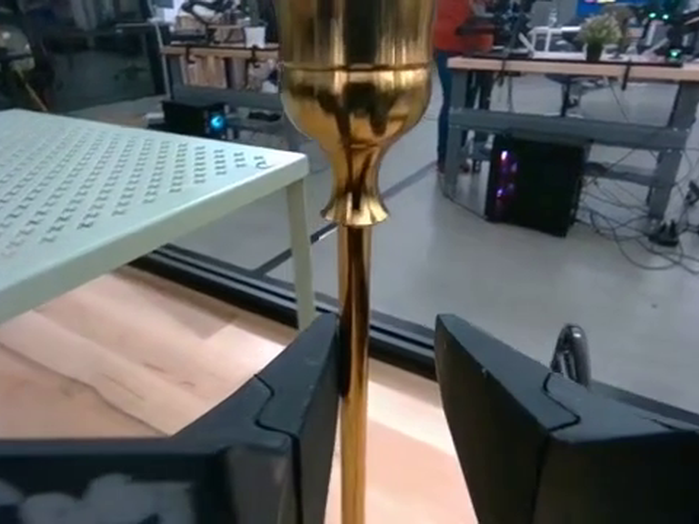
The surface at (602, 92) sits 3.29 m from the camera.
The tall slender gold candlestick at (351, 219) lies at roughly 0.09 m from the camera.
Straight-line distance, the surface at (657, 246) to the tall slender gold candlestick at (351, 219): 2.77 m.
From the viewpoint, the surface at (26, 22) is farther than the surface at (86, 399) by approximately 4.16 m.
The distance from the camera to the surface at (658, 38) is 2.38 m.
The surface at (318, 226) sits 2.74 m from the camera.
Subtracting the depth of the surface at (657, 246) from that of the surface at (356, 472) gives -2.26 m.
